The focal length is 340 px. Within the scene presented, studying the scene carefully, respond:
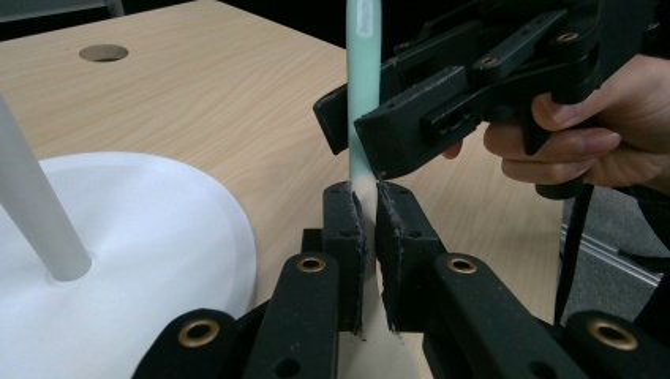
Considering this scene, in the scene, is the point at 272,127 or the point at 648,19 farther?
the point at 272,127

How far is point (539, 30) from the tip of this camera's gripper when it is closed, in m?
0.09

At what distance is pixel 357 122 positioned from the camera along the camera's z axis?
0.363ft

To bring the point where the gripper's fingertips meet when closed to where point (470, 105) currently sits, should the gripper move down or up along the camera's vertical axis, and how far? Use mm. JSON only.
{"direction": "up", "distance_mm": 36}

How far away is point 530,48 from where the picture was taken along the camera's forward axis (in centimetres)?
11.0

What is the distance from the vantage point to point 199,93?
369 mm

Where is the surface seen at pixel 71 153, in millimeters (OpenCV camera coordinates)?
(-214, -29, 276)

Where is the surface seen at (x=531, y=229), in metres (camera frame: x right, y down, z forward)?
(0.172, 0.035, 0.299)

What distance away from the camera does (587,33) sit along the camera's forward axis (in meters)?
0.10

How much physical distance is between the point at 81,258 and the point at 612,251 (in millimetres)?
1544

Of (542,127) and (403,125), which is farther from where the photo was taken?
(542,127)

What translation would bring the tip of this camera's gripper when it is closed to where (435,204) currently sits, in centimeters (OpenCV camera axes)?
(7.8, 0.5, 18.8)

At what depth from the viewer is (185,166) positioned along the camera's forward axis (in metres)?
0.27

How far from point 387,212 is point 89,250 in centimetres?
20.5

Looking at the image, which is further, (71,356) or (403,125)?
(71,356)

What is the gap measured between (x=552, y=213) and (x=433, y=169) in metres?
0.12

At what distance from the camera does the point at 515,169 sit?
21.0cm

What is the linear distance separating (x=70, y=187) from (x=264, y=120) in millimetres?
175

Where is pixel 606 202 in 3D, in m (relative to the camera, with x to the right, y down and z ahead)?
(1.138, 0.055, 1.430)

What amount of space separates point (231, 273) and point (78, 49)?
0.37 m

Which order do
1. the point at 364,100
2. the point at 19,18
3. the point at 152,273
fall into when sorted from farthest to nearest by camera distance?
the point at 19,18 → the point at 152,273 → the point at 364,100

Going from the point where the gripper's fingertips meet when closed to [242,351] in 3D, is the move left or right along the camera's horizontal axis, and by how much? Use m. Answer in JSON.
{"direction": "left", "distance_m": 0.025}

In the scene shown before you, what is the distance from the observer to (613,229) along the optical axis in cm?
131.8

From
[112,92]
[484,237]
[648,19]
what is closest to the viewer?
[648,19]

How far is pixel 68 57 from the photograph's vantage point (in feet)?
1.25

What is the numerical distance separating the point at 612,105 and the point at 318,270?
172 millimetres

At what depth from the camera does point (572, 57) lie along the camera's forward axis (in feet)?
0.33
